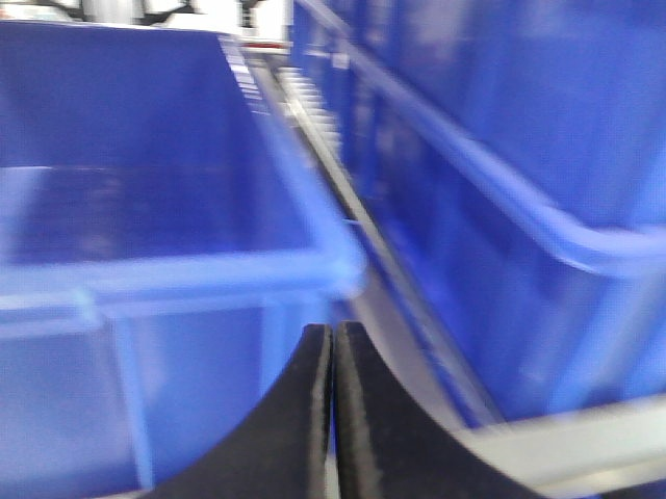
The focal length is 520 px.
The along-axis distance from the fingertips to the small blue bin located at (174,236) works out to forty centimetres.
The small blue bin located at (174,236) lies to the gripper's left.
